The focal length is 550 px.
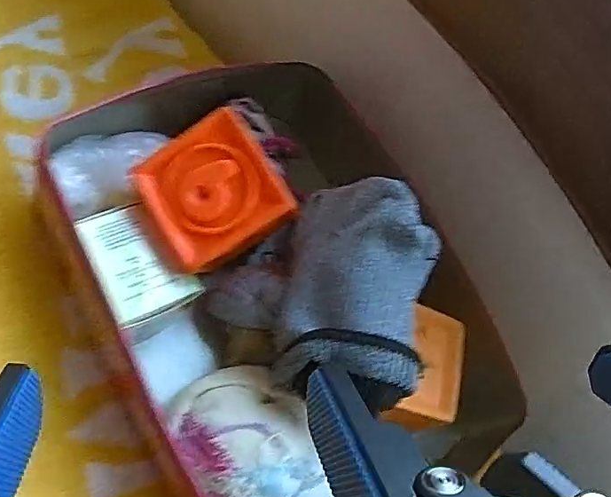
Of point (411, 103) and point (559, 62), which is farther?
point (411, 103)

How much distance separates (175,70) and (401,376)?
24.2 cm

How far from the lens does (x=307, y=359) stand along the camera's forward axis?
20.5cm

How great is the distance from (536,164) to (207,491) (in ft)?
0.717

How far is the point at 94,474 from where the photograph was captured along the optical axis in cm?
21.8

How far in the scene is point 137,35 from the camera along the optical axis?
0.334 meters

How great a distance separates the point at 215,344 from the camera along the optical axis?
27.0 cm

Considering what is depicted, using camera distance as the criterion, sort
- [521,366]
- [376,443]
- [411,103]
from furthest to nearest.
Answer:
1. [521,366]
2. [411,103]
3. [376,443]

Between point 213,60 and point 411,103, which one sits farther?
point 213,60

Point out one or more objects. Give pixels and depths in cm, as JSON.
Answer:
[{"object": "grey sock", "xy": [360, 280], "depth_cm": 21.3}, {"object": "orange cube", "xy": [215, 196], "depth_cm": 22.1}]

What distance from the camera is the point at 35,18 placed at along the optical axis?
0.306 metres

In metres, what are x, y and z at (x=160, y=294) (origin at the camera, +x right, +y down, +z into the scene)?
(-0.060, 0.019, 0.221)

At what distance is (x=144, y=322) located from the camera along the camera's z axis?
0.221m

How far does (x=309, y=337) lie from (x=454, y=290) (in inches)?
4.75

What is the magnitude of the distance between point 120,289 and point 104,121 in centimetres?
8.7

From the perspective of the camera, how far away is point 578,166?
242 millimetres

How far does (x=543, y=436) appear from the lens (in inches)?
13.30

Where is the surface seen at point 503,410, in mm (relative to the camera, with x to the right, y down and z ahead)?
(115, 89, 284)
